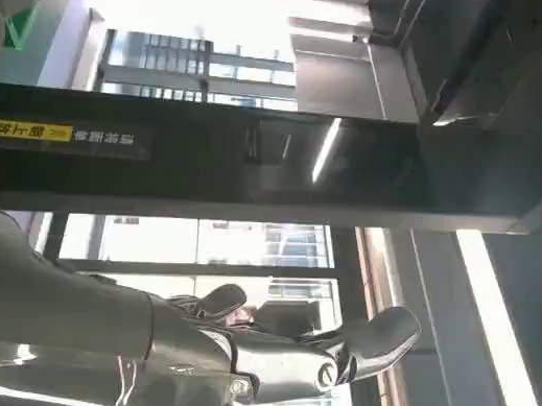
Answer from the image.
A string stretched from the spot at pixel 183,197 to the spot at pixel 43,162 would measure 15 centimeters.
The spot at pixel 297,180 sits 50 centimeters from the camera.
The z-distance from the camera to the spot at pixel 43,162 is 47 centimeters.
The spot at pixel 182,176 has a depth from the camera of 49 centimeters.
